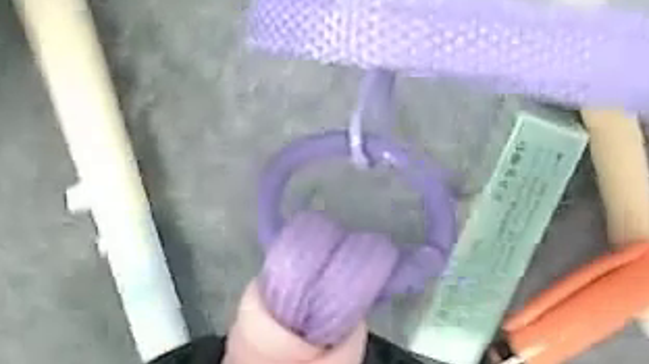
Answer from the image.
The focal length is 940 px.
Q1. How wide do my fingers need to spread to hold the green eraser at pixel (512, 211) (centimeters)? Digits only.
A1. 1.6

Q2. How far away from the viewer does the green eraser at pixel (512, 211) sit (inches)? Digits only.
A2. 7.8

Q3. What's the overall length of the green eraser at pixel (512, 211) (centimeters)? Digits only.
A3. 6.0

